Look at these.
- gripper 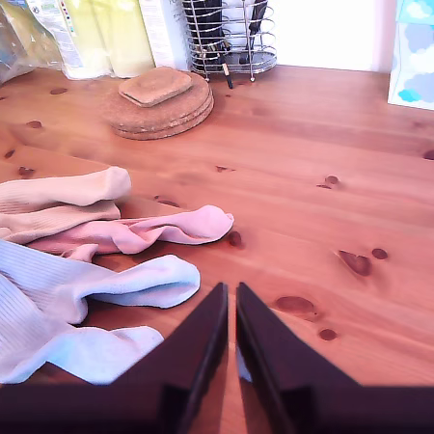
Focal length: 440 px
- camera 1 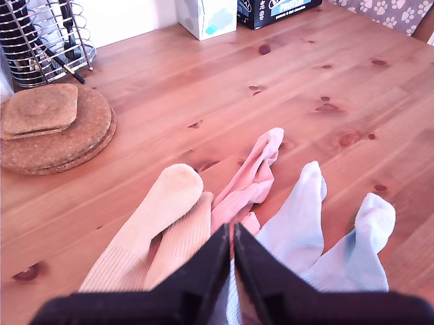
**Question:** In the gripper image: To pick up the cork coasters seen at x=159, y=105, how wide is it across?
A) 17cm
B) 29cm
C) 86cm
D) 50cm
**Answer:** A

